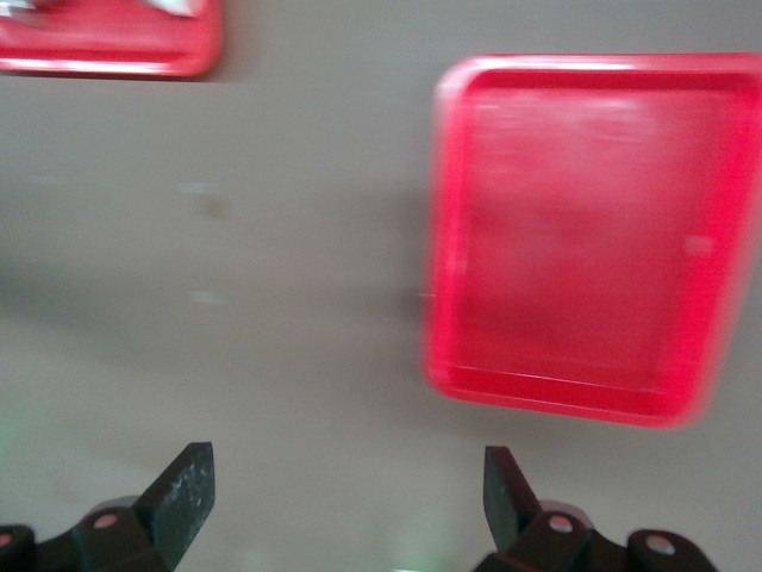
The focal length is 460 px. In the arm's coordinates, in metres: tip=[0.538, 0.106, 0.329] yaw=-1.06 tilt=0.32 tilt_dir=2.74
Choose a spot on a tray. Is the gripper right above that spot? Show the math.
Tray: at (597, 193)
Spot straight below the gripper: (449, 254)
Gap right in the image ≈ 0.132 m
Gap up in the image ≈ 0.058 m
Image right, in the arm's axes = (cos(yaw), sin(yaw)) = (cos(-1.06), sin(-1.06)) = (0.489, -0.872)
Image up, in the arm's axes = (-sin(yaw), cos(yaw)) = (0.872, 0.489)
Move = gap right · image right + gap up · image up = 0.132 · (0.489, -0.872) + 0.058 · (0.872, 0.489) = (0.115, -0.087) m
Target = tip + move = (0.538, 0.106) + (0.115, -0.087) = (0.653, 0.019) m
Length of the move = √(0.115² + (-0.087)²) = 0.144 m
Lined up (within 0.02 m)? 0.144 ≥ 0.02, so no
